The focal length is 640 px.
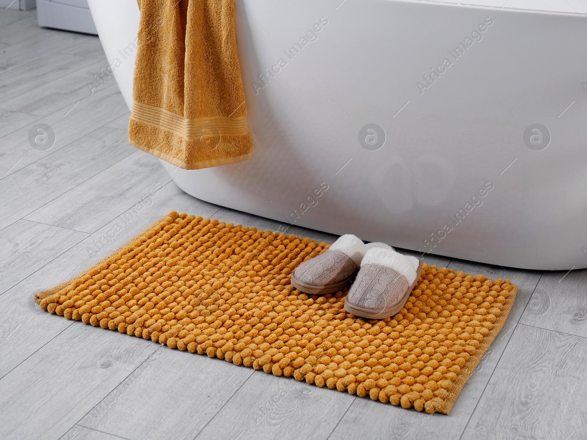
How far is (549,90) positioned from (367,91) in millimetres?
348

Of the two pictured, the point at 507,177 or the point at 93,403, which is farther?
the point at 507,177

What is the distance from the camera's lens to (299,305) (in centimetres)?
134

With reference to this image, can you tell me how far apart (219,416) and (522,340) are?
1.99 feet

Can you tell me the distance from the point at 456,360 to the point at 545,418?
179 mm

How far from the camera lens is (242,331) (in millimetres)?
1252

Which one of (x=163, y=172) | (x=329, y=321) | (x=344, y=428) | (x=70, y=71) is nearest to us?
(x=344, y=428)

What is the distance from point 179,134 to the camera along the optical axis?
146cm

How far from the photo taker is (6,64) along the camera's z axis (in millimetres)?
2649

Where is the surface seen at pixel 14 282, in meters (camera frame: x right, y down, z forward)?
(-0.61, 0.14, 1.40)

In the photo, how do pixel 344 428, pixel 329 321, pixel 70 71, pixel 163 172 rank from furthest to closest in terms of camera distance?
pixel 70 71
pixel 163 172
pixel 329 321
pixel 344 428

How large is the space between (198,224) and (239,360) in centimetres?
53

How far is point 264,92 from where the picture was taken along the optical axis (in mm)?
1429

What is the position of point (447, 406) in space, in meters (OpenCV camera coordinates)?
(0.26, 0.31, 1.08)

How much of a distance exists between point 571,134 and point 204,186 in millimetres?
911

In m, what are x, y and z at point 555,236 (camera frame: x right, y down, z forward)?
(0.57, 0.04, 1.40)

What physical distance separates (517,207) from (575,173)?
0.13 meters

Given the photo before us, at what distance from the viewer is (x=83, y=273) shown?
1416 mm

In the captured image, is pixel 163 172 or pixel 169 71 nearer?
pixel 169 71

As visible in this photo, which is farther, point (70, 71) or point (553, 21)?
point (70, 71)

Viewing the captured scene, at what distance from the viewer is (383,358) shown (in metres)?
1.19

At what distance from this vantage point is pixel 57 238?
1.57 meters

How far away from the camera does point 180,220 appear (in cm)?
164
